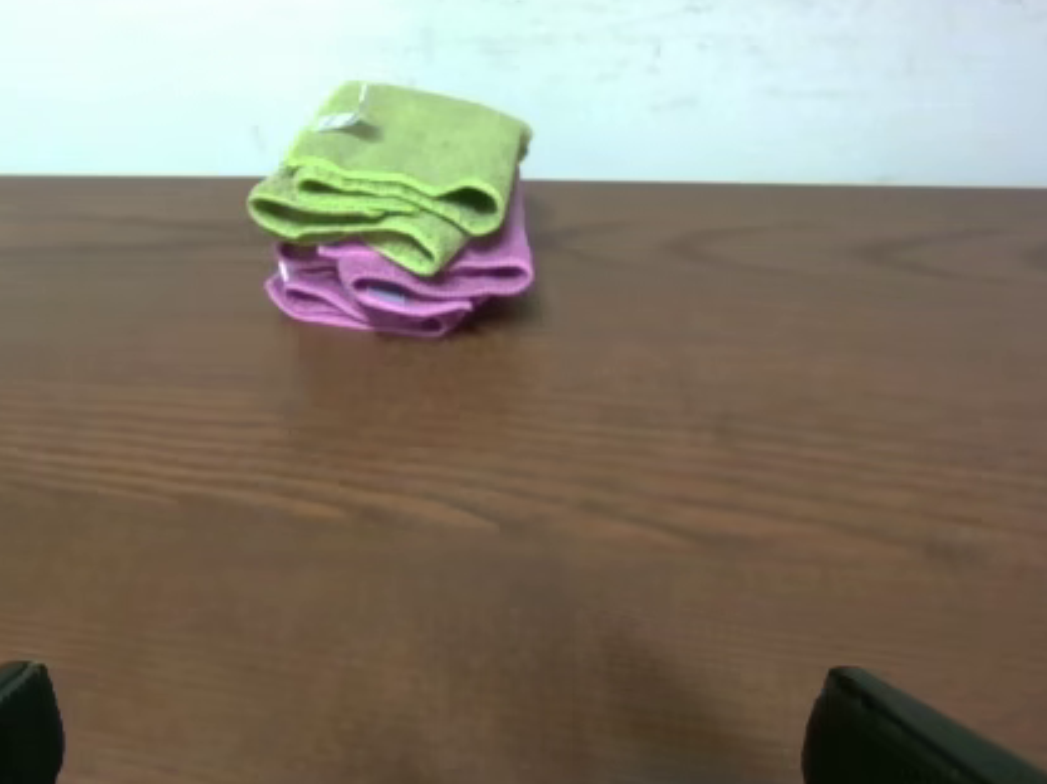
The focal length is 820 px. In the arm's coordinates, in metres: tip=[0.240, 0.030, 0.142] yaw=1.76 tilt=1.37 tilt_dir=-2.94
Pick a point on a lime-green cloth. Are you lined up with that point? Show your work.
Lime-green cloth: pixel (400, 179)
Where the gripper would land if it went straight down: below the image
Offset right in the image ~ -0.015 m
Offset up in the image ~ 0.322 m
Image right, in the arm's axes = (cos(yaw), sin(yaw)) = (cos(1.76), sin(1.76)) = (-0.188, 0.982)
Image up, in the arm's axes = (-sin(yaw), cos(yaw)) = (-0.982, -0.188)
Move = offset right * image right + offset up * image up = -0.015 * (-0.188, 0.982) + 0.322 * (-0.982, -0.188) = (-0.313, -0.075) m
Goal = tip + move = (0.240, 0.030) + (-0.313, -0.075) = (-0.073, -0.045) m
Length of the move = sqrt((-0.313)**2 + (-0.075)**2) = 0.322 m
Lined up (within 0.02 m)? 0.322 >= 0.02, so no
